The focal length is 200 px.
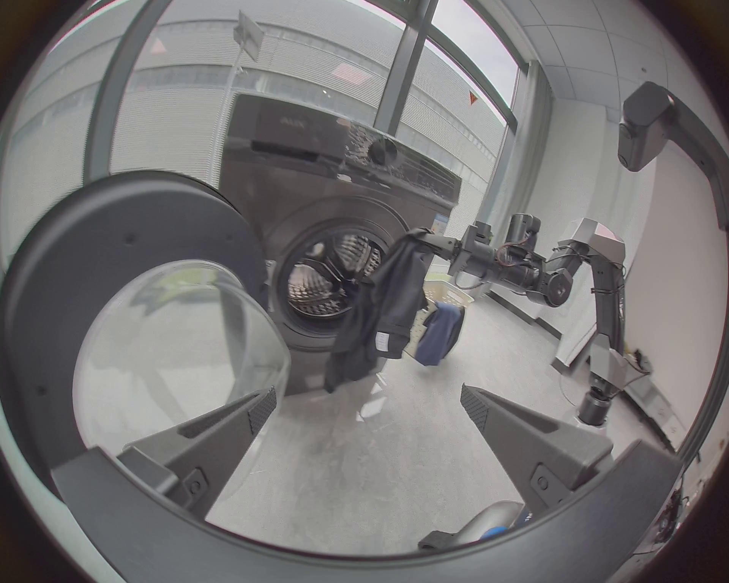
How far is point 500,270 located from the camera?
27.6cm

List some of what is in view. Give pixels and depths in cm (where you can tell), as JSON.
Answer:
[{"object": "laundry basket", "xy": [444, 291], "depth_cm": 119.9}, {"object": "round door", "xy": [128, 249]}, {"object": "blue garment", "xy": [439, 335], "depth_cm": 84.3}]

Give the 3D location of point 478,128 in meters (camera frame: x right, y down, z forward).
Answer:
(0.978, -1.387, 1.236)

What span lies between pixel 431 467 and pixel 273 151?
96.8 cm

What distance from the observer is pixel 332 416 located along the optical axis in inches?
24.78

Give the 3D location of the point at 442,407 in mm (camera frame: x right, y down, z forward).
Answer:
(348, 521, 768)

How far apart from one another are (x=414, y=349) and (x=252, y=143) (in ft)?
3.324

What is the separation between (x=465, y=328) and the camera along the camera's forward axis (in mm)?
1471

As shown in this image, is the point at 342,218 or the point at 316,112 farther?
the point at 342,218

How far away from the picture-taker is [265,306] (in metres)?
0.370

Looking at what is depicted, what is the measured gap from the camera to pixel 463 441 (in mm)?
621

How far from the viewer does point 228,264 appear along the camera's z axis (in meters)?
0.227

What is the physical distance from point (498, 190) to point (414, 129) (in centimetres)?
113.4

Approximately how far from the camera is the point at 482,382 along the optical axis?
0.957 meters

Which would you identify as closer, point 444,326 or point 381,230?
point 381,230

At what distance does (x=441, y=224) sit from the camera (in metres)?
0.541

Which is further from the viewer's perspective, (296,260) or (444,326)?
(444,326)

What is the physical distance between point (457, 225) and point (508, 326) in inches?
46.14
